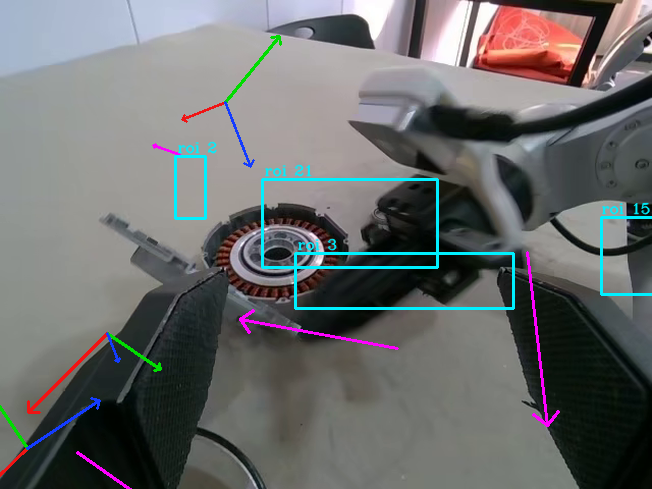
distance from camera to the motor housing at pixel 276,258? 20.4 cm
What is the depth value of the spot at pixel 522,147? 20.3 cm
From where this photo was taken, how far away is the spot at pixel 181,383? 7.4 cm
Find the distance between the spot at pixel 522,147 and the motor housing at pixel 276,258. 13.7 cm
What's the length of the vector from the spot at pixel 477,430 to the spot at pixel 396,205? 11.2 cm
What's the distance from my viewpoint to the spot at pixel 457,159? 17.7 cm
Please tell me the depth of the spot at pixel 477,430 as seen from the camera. 18.4 cm
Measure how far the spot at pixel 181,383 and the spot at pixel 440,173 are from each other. 15.4 cm
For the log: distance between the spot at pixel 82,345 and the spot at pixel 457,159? 21.1 cm
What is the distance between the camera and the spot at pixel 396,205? 19.7 cm
